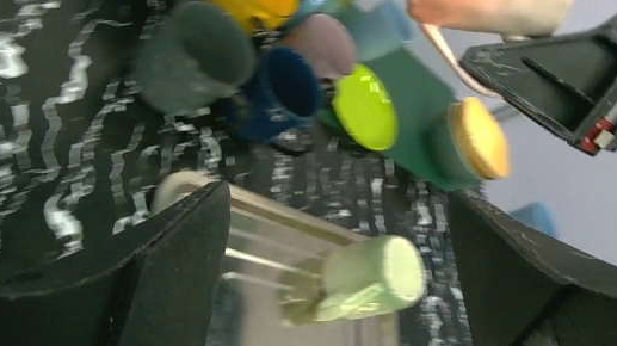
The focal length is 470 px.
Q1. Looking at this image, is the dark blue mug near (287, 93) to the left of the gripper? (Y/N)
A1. Y

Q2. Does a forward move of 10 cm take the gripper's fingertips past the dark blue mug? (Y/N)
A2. N

